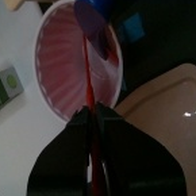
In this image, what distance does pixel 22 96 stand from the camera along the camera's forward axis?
1.275ft

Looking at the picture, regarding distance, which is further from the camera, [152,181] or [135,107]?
[135,107]

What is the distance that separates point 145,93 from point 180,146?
7.5 centimetres

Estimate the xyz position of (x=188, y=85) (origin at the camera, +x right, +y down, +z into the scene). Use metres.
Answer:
(0.119, -0.012, 0.287)

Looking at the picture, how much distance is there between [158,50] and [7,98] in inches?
9.81

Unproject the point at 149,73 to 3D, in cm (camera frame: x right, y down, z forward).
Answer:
(7.2, -2.6, 30.3)

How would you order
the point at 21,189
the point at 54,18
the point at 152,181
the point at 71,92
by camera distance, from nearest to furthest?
the point at 152,181, the point at 54,18, the point at 71,92, the point at 21,189

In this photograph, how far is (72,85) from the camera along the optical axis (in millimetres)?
278

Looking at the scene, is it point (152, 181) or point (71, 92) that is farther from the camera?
point (71, 92)

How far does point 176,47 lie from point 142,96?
0.216 ft

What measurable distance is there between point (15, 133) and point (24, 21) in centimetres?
16.7

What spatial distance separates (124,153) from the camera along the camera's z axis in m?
0.085

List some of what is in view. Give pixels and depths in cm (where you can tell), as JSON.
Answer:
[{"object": "thin red-handled knife", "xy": [91, 98]}, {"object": "red cup", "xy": [78, 53], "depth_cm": 29.9}]

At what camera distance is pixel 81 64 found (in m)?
0.304

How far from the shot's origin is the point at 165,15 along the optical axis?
28.1 centimetres

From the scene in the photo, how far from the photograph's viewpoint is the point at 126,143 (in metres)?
0.091

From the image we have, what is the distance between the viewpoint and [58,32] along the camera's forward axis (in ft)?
0.816

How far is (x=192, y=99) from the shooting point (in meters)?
0.289
